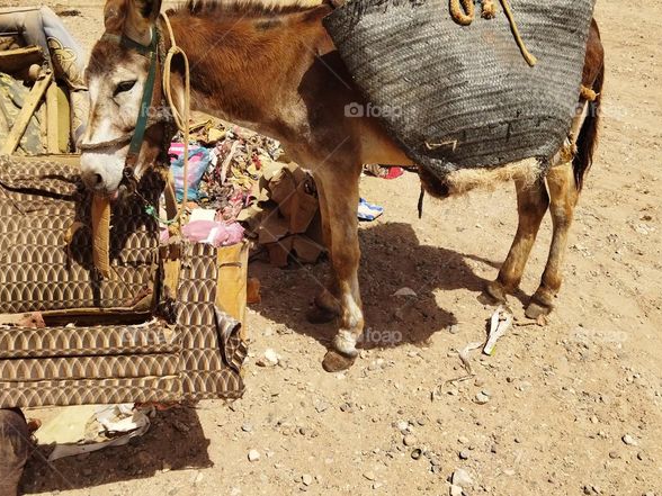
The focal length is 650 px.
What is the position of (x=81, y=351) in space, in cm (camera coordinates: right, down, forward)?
(-112, 47, 298)

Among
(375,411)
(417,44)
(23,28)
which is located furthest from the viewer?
(23,28)

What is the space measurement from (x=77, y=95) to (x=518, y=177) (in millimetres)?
3828

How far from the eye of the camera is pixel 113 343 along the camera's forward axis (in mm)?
2991

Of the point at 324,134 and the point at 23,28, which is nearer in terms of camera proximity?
the point at 324,134

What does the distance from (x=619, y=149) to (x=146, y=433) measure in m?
5.72

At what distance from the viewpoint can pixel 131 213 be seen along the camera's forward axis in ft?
12.0

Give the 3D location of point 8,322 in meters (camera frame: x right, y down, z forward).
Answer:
(-1.62, 0.37, 3.34)

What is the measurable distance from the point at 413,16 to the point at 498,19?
47 cm

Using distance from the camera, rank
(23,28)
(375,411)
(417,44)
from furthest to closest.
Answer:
1. (23,28)
2. (375,411)
3. (417,44)

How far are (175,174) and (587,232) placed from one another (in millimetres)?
3608

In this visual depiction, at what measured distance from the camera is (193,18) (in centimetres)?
347

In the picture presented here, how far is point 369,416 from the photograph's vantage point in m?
3.86

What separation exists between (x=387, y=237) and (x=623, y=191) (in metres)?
2.43

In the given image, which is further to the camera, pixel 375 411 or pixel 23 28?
pixel 23 28

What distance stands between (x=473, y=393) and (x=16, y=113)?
4.11 meters

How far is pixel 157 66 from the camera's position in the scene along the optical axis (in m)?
3.19

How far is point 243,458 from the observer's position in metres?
3.56

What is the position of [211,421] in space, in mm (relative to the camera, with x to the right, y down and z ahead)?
(-681, 989, 3756)

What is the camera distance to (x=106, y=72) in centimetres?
314

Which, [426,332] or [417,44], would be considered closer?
[417,44]

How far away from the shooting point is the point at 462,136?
3.35m

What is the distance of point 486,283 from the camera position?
502 cm
